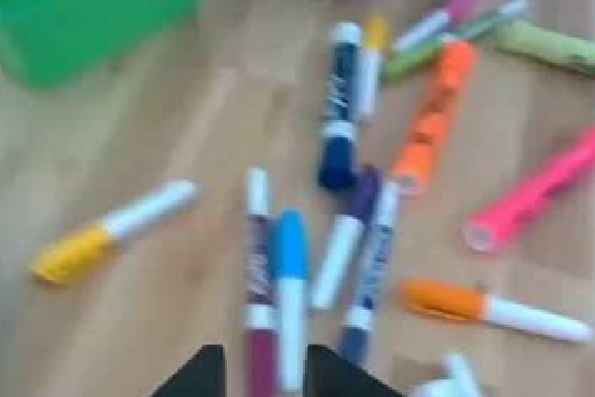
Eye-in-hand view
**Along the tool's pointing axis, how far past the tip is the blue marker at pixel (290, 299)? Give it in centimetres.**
12.5 cm

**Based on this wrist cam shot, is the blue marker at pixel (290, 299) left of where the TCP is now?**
No

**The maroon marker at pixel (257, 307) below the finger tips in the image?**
No

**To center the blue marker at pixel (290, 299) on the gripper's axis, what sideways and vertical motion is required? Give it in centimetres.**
2.1 cm right / 3.5 cm down

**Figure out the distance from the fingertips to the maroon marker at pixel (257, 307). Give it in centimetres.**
12.9 cm

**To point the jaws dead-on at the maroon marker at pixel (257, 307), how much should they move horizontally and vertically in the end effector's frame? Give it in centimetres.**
0.6 cm right / 3.8 cm down

